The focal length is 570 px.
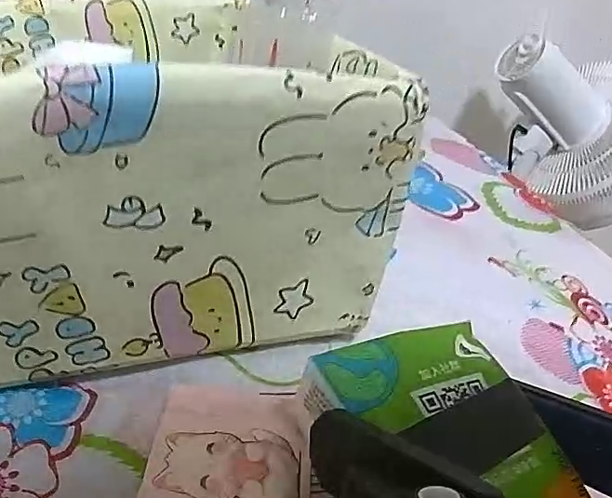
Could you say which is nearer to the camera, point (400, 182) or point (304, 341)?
point (400, 182)

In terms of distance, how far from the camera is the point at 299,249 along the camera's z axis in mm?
172

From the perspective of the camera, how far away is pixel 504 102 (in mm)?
907

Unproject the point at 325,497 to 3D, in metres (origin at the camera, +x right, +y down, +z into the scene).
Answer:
(0.006, 0.056, 0.122)

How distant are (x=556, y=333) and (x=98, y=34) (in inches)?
9.87

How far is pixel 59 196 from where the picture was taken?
126mm

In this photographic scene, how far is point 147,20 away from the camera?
0.250 meters

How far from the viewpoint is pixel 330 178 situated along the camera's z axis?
0.161 m

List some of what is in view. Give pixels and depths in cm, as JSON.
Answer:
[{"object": "fabric bin", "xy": [64, 195], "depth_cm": 12.7}]

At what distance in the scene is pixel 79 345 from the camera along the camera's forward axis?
0.154 metres

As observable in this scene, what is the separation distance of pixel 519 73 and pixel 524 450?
690mm

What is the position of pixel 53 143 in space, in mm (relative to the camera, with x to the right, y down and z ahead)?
(-54, -26, 118)

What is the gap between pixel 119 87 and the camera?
0.394 feet

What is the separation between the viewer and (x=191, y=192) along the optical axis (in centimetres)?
14.3

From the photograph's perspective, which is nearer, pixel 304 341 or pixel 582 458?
pixel 582 458

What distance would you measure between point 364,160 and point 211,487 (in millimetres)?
98

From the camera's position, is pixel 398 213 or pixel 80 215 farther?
pixel 398 213

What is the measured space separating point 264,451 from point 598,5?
1044 millimetres
